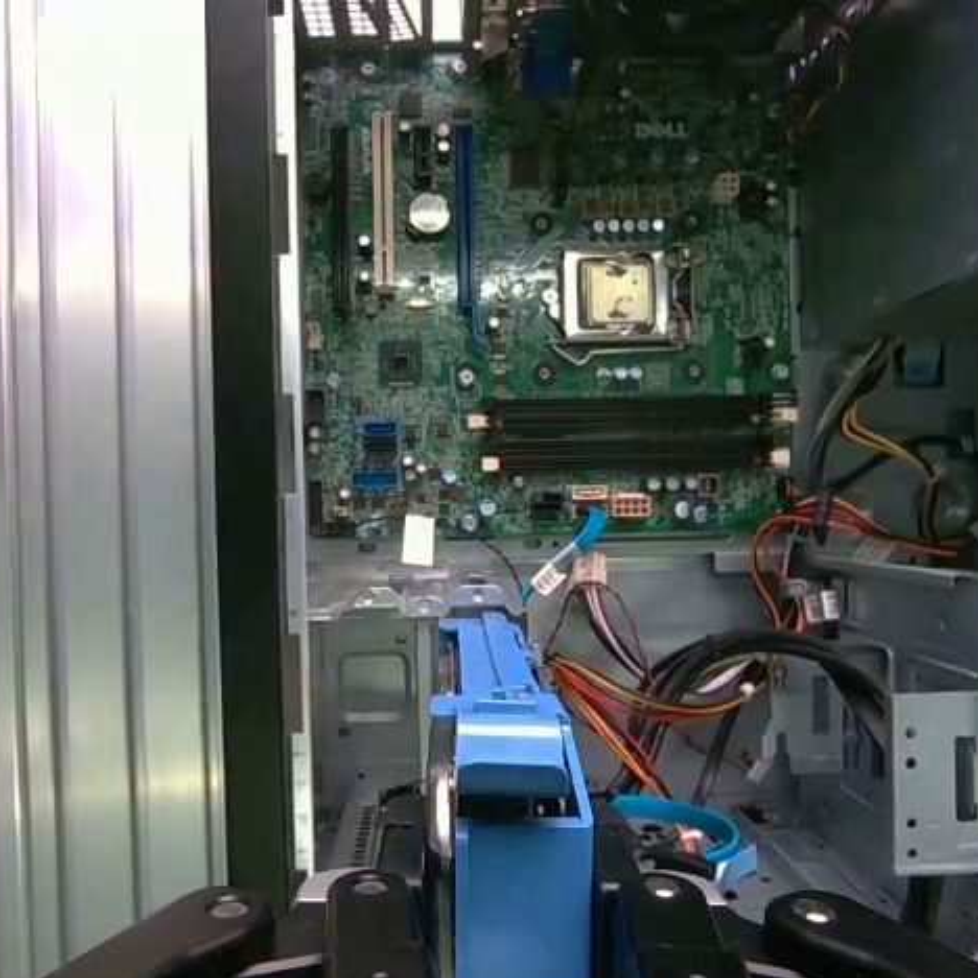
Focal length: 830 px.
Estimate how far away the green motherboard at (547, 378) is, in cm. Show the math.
Actual span ≈ 22.0 cm
Edges: (544, 97), (549, 534)
Apparent span = √((549 − 544)² + (534 − 97)²) = 437 px
Distance = focal length × actual span ÷ apparent span = 830 × 22.0 ÷ 437 = 41.8 cm
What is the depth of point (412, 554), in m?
0.357
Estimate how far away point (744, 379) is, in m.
0.416
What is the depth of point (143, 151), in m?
0.430
